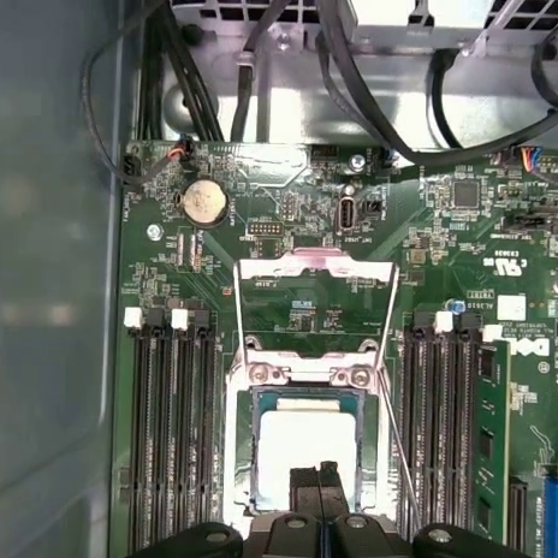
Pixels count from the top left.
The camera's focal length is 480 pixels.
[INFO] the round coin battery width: 2.2cm
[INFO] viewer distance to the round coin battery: 21.9cm
